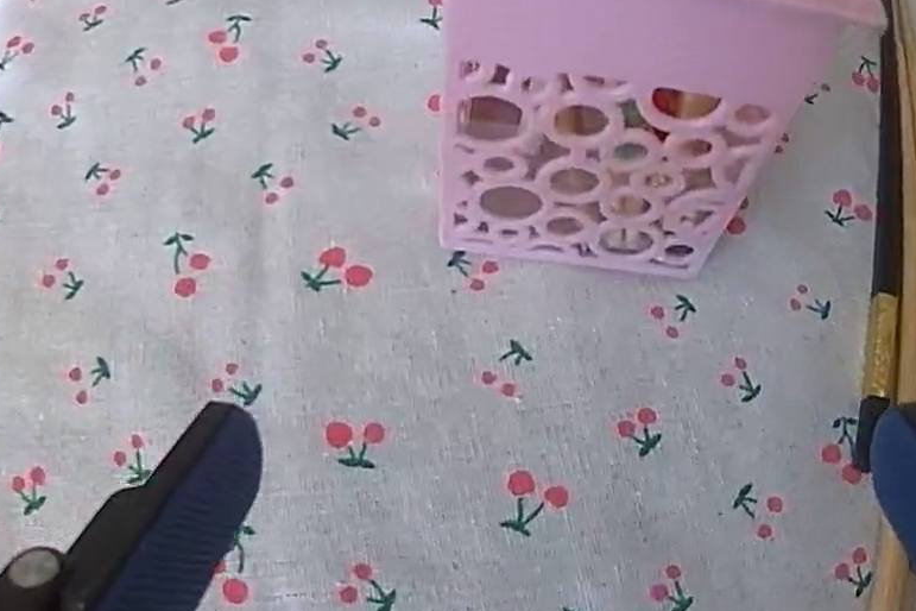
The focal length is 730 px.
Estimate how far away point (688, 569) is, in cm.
15.0
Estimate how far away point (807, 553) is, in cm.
15.5
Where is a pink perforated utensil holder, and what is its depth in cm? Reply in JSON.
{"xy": [572, 49], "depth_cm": 12.5}
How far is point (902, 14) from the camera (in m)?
0.275
